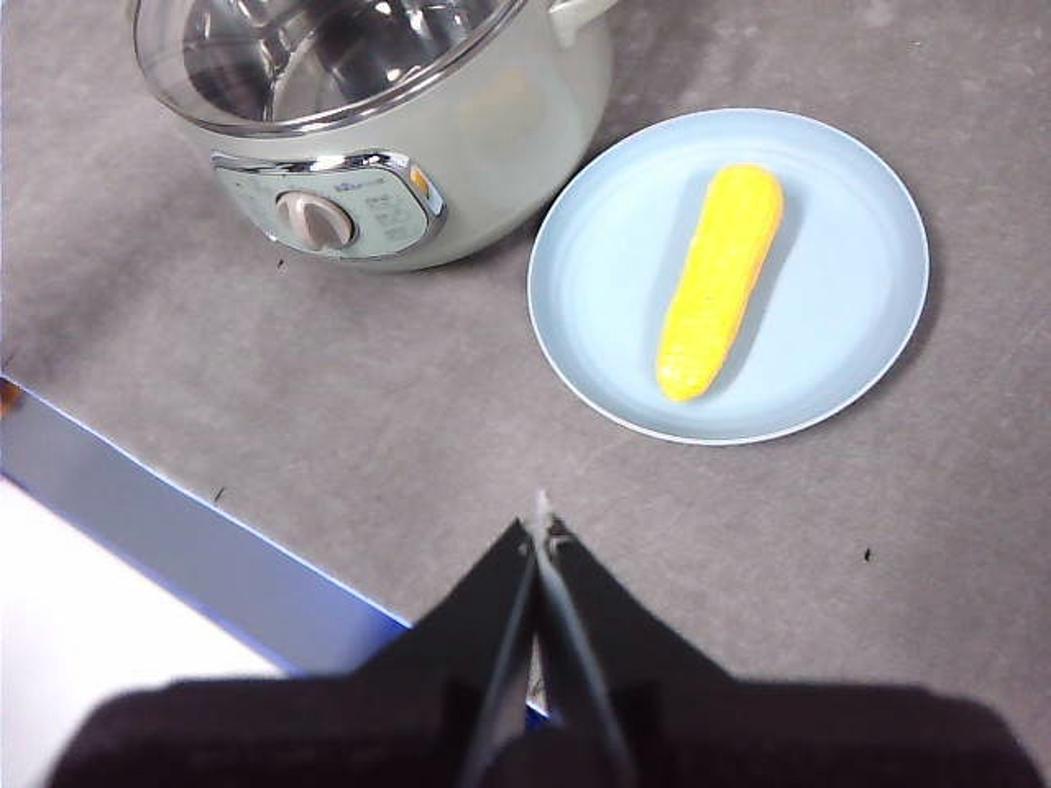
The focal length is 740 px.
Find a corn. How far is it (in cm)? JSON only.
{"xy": [720, 281], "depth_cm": 36.3}
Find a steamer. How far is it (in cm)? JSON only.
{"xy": [493, 148], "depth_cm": 37.6}
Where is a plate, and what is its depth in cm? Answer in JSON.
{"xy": [853, 197], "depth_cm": 39.6}
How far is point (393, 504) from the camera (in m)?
0.401
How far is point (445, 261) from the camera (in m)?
0.444
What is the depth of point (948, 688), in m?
0.305
